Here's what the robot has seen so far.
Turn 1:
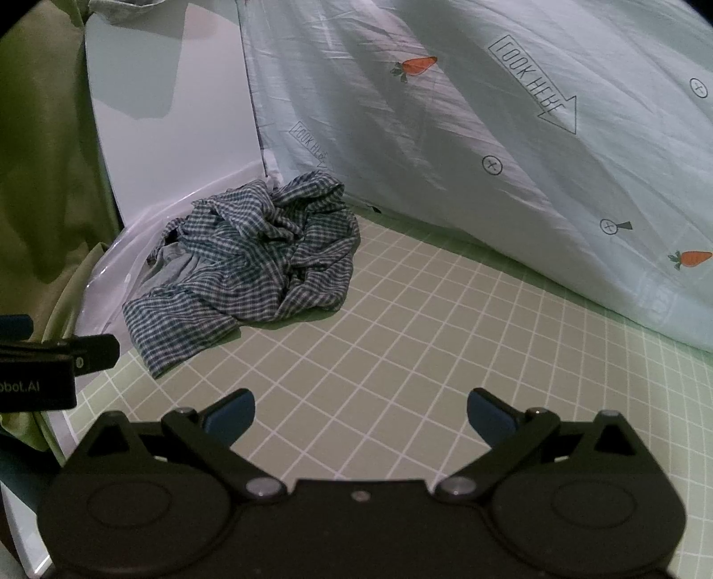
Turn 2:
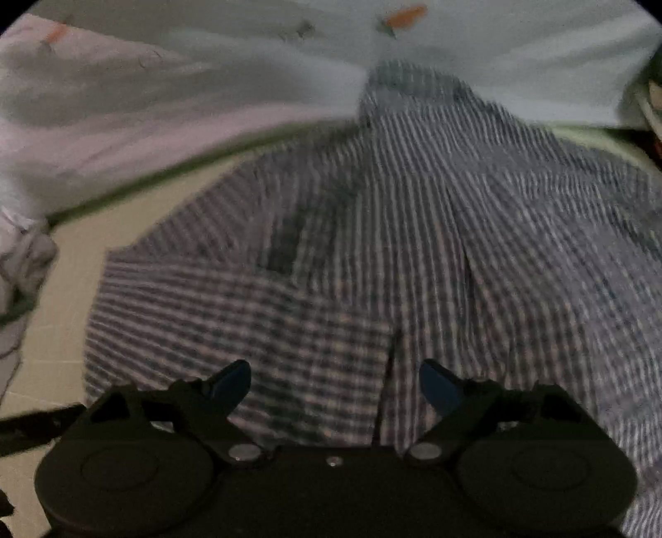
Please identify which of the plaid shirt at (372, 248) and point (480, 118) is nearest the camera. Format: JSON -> {"estimate": "plaid shirt at (372, 248)"}
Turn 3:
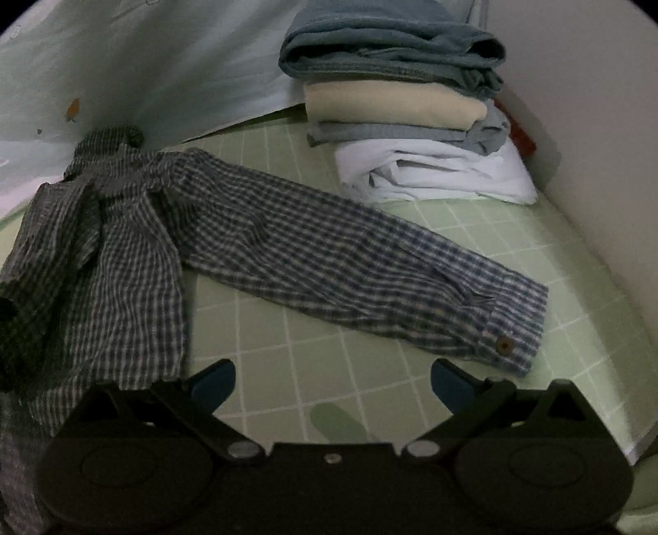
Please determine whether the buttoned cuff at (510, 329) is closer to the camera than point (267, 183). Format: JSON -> {"estimate": true}
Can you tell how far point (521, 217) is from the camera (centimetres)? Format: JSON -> {"estimate_cm": 29.7}
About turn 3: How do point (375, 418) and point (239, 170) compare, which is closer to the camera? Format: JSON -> {"estimate": "point (375, 418)"}
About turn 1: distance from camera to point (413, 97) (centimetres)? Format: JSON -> {"estimate_cm": 41.1}
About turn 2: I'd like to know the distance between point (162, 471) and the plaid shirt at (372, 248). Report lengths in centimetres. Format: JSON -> {"estimate_cm": 17.7}
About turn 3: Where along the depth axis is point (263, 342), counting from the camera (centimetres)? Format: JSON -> {"estimate_cm": 21.0}
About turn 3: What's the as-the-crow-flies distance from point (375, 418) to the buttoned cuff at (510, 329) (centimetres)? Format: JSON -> {"estimate_cm": 10.9}
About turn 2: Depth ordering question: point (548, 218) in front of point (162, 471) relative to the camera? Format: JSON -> {"estimate": false}
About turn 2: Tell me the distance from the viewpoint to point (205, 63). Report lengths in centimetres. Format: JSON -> {"estimate_cm": 24.8}
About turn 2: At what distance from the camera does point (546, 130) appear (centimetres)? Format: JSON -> {"estimate_cm": 26.5}
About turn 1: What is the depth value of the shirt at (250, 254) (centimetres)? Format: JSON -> {"estimate_cm": 42.4}
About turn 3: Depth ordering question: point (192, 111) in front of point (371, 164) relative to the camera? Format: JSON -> {"estimate": false}
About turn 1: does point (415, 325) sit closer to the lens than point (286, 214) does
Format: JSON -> {"estimate": true}
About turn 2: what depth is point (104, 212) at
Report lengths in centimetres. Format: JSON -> {"estimate_cm": 32.7}
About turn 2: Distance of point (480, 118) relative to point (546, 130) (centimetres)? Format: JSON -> {"estimate_cm": 8.3}
